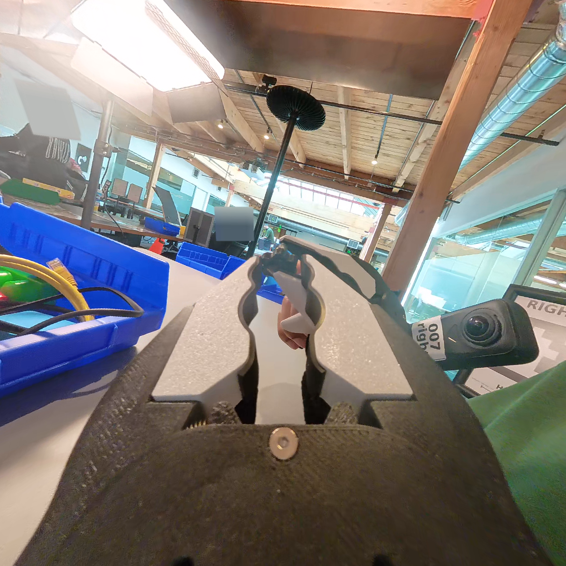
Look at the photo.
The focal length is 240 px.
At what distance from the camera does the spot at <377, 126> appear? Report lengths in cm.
393.8 centimetres
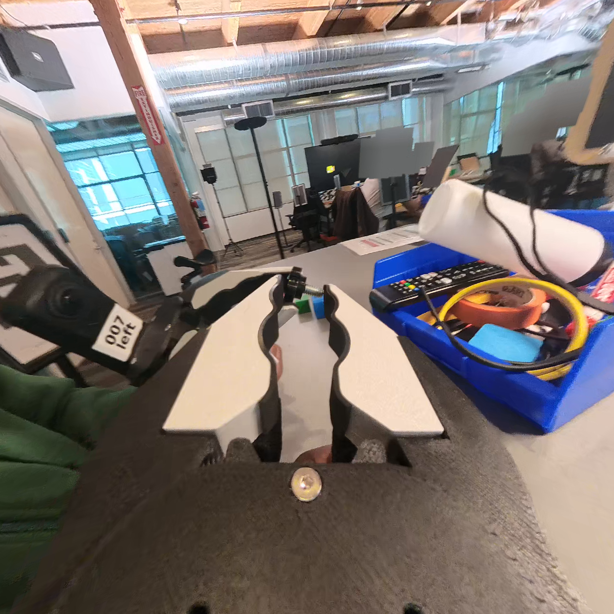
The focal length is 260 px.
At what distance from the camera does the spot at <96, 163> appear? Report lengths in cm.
412.7 centimetres
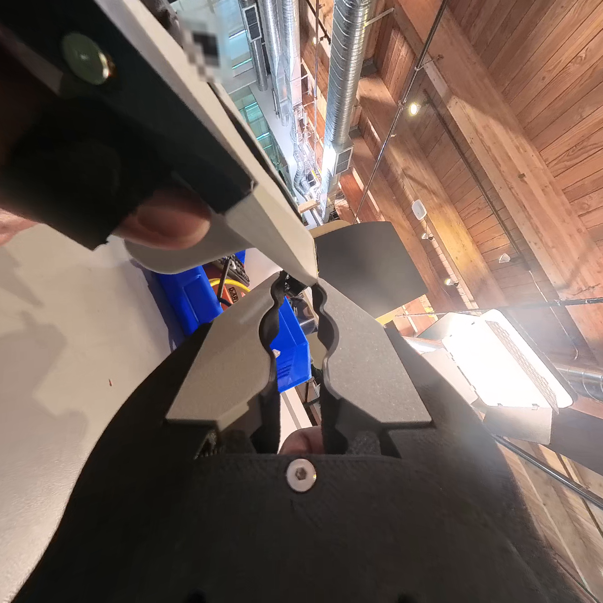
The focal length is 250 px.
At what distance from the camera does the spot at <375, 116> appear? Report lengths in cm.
359.4 centimetres
